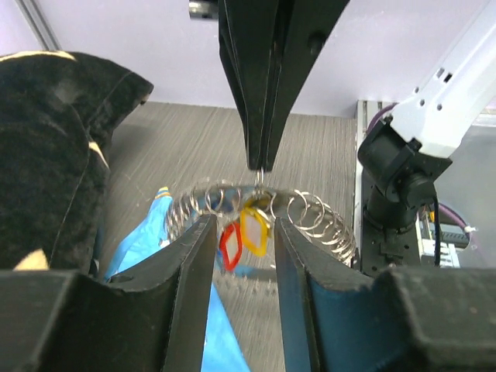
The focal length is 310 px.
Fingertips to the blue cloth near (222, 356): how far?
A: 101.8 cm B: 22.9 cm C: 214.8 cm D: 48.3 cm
B: 22.9 cm
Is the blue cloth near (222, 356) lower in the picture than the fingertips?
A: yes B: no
A: yes
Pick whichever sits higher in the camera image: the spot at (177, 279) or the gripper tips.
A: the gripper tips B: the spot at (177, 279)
A: the gripper tips
